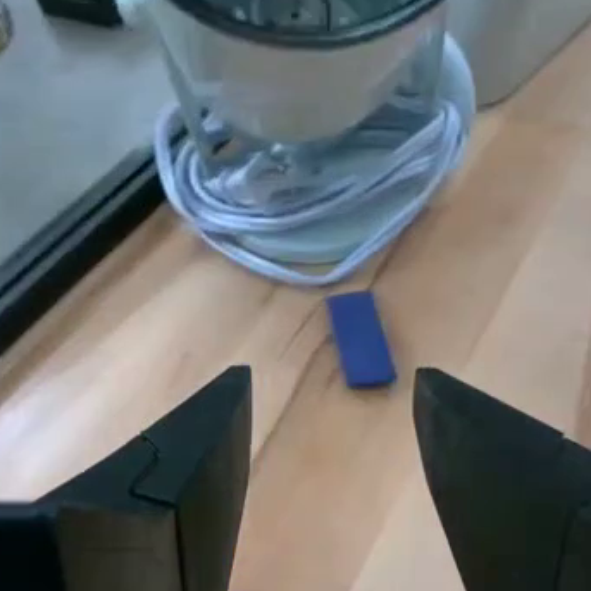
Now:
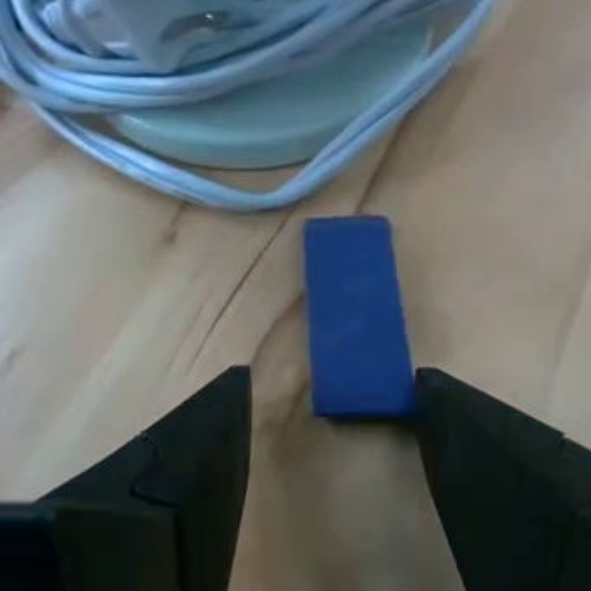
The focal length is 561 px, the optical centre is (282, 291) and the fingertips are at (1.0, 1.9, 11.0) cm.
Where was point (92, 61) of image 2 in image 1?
[231, 208]
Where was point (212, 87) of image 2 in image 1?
[294, 222]
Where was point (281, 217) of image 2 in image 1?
[327, 290]
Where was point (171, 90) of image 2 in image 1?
[272, 224]
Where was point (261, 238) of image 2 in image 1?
[316, 300]
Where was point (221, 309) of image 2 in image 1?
[293, 335]
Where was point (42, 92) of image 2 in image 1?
[202, 222]
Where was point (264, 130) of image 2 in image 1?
[320, 244]
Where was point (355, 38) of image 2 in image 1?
[369, 198]
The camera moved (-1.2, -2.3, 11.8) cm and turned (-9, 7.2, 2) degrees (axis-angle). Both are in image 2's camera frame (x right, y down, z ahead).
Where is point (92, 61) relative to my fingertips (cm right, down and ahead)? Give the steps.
Same point in image 1: (231, 208)
Lens distortion: small
Without the rotation = (231, 208) rotated by (9, -7.2, -2) degrees = (151, 115)
Disparity in x = 151 - 92 = 59 px
Pixels from centre = 151 - 282 = -131 px
Depth = (focal length · move right - pixels from centre · move ahead) / disparity = (561 · (-1.2) - (-131) · 11.8) / 59 = (-673.2 - (-1545.8)) / 59 = 872.6 / 59 = 14.8 cm
Right of the camera = (x - centre x) · depth / focal length = (92 - 282) · 14.8 / 561 = -5.0 cm
Down from the camera = (y - centre y) · depth / focal length = (61 - 291) · 14.8 / 561 = -6.1 cm
From the fingertips = (right, down, depth) - fingertips = (-5.0, -6.1, 14.8) - (1.0, 1.9, 11.0) = (-6.0, -8.0, 3.8) cm
Between the fingers? no
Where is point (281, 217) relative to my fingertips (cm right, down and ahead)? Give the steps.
Same point in image 1: (327, 290)
Lens distortion: small
Without the rotation = (327, 290) rotated by (9, -7.2, -2) degrees = (255, 201)
Disparity in x = 255 - 281 = -26 px
Pixels from centre = 255 - 282 = -27 px
Depth = (focal length · move right - pixels from centre · move ahead) / disparity = (561 · (-1.2) - (-27) · 11.8) / (-26) = (-673.2 - (-318.6)) / (-26) = -354.6 / (-26) = 13.6 cm
Right of the camera = (x - centre x) · depth / focal length = (281 - 282) · 13.6 / 561 = 0.0 cm
Down from the camera = (y - centre y) · depth / focal length = (217 - 291) · 13.6 / 561 = -1.8 cm
From the fingertips = (right, down, depth) - fingertips = (0.0, -1.8, 13.6) - (1.0, 1.9, 11.0) = (-1.0, -3.7, 2.6) cm
Between the fingers? no
